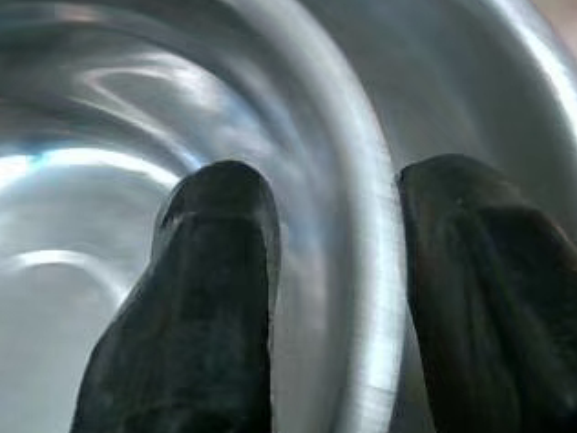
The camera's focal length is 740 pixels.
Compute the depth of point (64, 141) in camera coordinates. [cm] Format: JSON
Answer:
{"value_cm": 15}
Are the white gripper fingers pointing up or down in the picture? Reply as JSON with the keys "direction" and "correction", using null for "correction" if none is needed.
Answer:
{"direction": "up", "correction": "The gripper fingers are black, not white."}
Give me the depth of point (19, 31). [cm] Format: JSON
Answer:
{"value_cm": 14}
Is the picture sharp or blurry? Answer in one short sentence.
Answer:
The picture is rather soft and blurry.
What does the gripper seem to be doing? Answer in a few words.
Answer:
Grasping a metal bowl by its rim
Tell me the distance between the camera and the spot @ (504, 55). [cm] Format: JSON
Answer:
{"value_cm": 13}
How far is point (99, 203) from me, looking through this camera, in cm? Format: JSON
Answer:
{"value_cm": 15}
